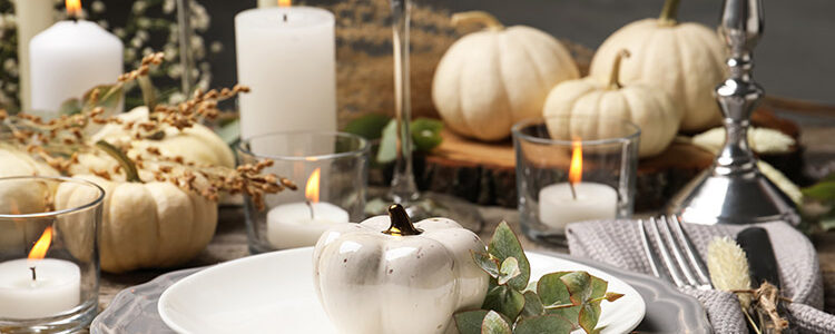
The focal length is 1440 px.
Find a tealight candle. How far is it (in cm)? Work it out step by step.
Position in the image: (576, 198)
Edges: (539, 207), (615, 190)
Size in pixels = √((615 − 539)² + (207 − 190)²) = 78 px
Real size ≈ 4.3 cm
Distance from the camera = focal length × real size ÷ size in pixels = 1440 × 4.3 ÷ 78 = 79.4 cm
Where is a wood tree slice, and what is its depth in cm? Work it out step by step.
Position in the image: (499, 168)
Edges: (415, 175), (799, 155)
Size in pixels = √((799 − 415)² + (175 − 155)²) = 385 px
Real size ≈ 24.0 cm
Distance from the camera = focal length × real size ÷ size in pixels = 1440 × 24.0 ÷ 385 = 89.8 cm
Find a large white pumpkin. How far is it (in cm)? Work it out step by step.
Position in the image: (498, 77)
Edges: (436, 108), (561, 45)
Size in pixels = √((561 − 436)² + (108 − 45)²) = 140 px
Real size ≈ 9.2 cm
Distance from the camera = focal length × real size ÷ size in pixels = 1440 × 9.2 ÷ 140 = 94.6 cm
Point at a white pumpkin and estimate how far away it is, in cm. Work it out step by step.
Position in the image: (140, 223)
Edges: (56, 207), (214, 231)
Size in pixels = √((214 − 56)² + (231 − 207)²) = 160 px
Real size ≈ 8.2 cm
Distance from the camera = focal length × real size ÷ size in pixels = 1440 × 8.2 ÷ 160 = 73.8 cm
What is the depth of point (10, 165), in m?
0.743
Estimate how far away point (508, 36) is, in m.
0.964
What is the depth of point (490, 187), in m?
0.892
